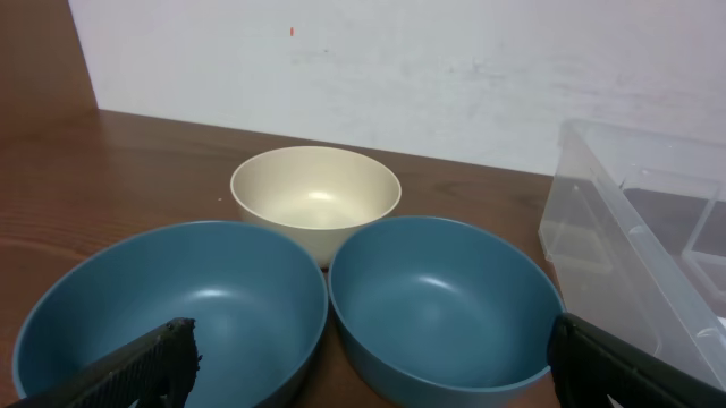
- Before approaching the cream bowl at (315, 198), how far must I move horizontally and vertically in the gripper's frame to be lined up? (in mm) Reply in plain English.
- You'd move 61 mm to the left and 120 mm down.
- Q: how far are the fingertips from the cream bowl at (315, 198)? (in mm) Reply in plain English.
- It's 363 mm.
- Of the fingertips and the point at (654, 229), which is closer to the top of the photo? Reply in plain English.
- The point at (654, 229) is nearer the top of the photo than the fingertips.
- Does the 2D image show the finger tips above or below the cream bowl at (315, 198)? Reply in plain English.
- In the 2D image, the finger tips are below the cream bowl at (315, 198).
